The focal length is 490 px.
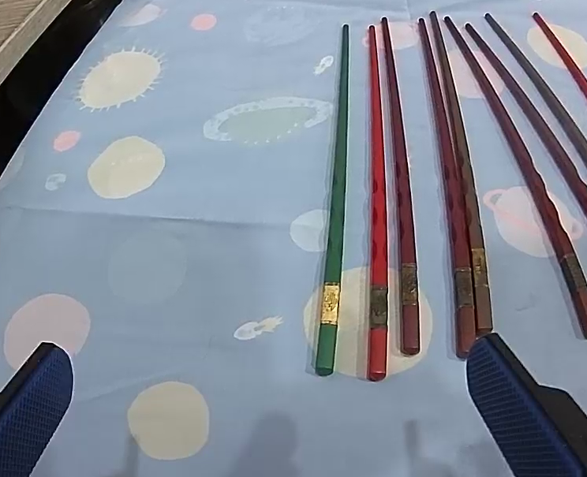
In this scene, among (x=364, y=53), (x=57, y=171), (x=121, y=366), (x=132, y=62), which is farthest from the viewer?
(x=132, y=62)

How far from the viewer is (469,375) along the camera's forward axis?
0.376 ft

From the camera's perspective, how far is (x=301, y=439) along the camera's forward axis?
0.177 metres

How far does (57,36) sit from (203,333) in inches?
20.96

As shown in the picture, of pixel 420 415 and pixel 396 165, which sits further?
pixel 396 165

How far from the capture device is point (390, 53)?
29.4 cm

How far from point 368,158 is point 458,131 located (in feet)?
0.173

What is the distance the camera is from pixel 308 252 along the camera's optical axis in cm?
22.3

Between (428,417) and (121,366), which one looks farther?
(121,366)

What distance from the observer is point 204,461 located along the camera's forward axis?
174mm

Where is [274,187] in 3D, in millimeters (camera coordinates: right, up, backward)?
(-10, 26, -247)

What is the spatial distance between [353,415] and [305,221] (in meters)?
0.095

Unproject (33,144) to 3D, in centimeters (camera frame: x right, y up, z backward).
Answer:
(-17.6, 6.1, -29.0)

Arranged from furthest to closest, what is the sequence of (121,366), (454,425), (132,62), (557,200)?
1. (132,62)
2. (557,200)
3. (121,366)
4. (454,425)

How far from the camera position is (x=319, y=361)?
0.193 m

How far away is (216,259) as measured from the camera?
0.745 ft

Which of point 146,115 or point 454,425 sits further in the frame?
point 146,115

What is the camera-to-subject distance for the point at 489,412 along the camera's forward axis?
102mm

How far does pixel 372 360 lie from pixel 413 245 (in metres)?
0.058

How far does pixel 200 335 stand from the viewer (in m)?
0.206

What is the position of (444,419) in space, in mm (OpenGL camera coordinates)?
(59, -71, -174)

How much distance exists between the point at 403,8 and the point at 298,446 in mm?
301

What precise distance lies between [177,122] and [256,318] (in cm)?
13.9
